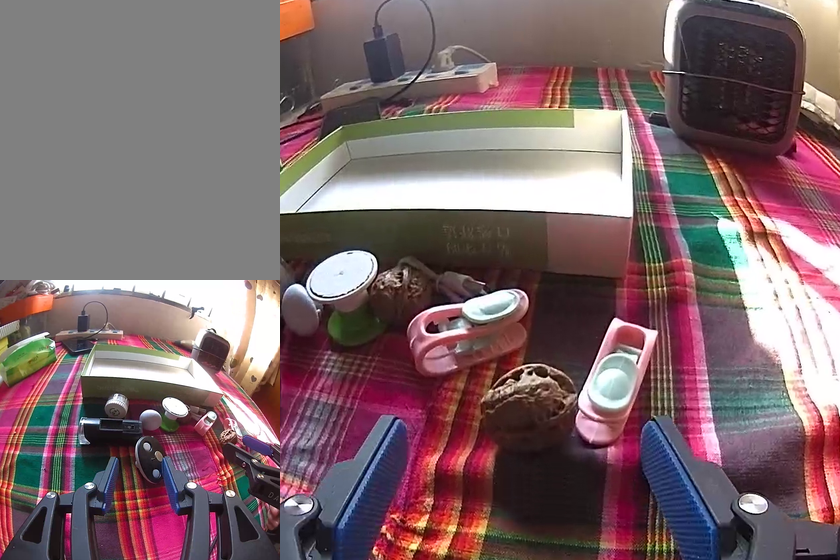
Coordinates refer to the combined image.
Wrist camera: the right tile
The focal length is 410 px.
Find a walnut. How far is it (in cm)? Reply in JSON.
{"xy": [529, 407], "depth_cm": 12.1}
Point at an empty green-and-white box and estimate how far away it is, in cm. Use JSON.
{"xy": [458, 185], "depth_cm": 26.9}
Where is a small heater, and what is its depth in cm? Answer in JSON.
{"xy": [734, 72], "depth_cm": 24.3}
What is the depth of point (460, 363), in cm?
16.1
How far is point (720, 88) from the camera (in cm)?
25.6
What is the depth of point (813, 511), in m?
0.104
